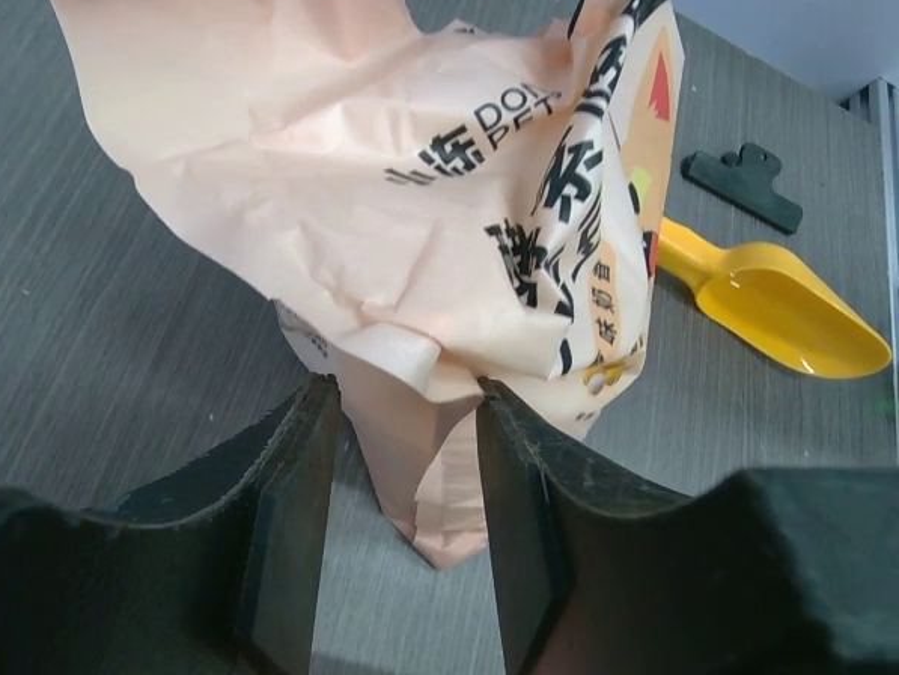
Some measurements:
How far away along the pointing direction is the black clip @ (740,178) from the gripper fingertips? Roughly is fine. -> 10 inches
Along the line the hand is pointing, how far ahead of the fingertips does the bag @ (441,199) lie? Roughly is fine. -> 1 inch
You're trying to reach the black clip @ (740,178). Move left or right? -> right
